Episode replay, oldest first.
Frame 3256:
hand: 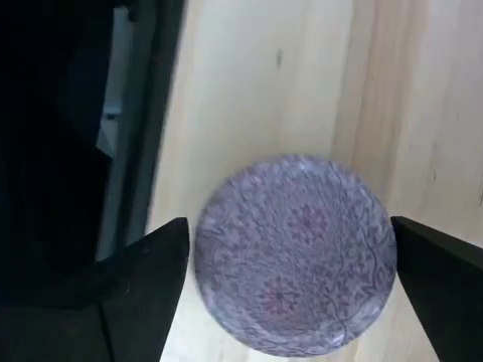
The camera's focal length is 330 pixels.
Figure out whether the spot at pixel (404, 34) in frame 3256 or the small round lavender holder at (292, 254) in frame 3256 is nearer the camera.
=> small round lavender holder at (292, 254) in frame 3256
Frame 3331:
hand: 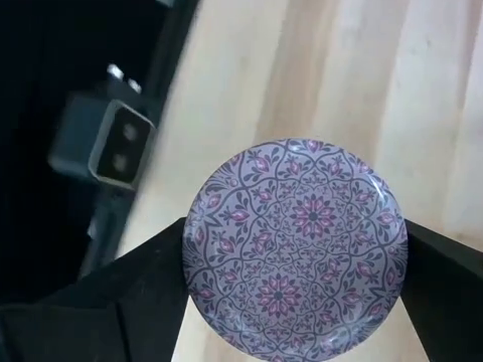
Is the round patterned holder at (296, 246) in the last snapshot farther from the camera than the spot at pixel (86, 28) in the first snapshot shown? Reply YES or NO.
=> NO.
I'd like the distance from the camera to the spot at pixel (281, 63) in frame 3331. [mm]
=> 213
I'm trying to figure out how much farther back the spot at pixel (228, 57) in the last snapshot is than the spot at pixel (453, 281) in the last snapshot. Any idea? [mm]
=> 149
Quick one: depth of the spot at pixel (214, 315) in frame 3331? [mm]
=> 88
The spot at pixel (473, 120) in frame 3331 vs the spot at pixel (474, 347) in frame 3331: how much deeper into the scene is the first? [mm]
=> 123
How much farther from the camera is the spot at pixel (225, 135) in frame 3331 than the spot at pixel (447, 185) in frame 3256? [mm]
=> 92
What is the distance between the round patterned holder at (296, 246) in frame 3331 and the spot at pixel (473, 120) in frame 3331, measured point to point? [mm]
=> 172
